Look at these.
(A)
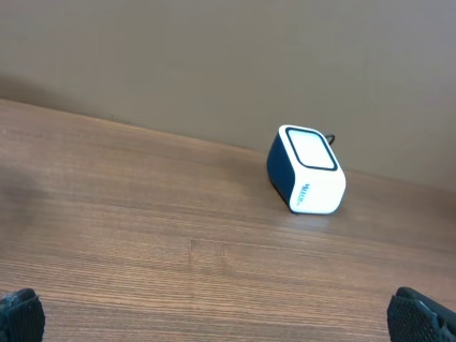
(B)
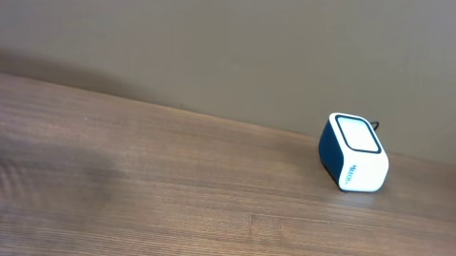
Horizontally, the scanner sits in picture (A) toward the right.
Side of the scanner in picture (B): right.
